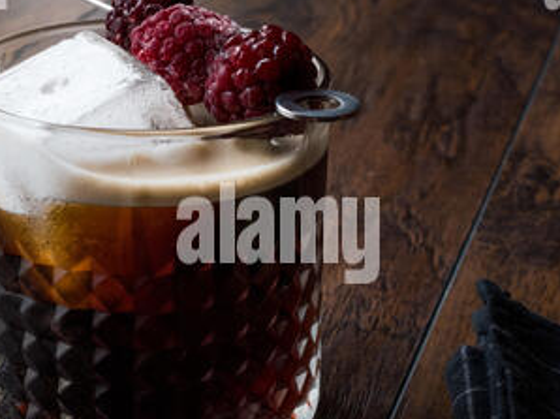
Before I pick it up, is the raspberry near column 256, row 74 wider than 1 centimeter?

Yes.

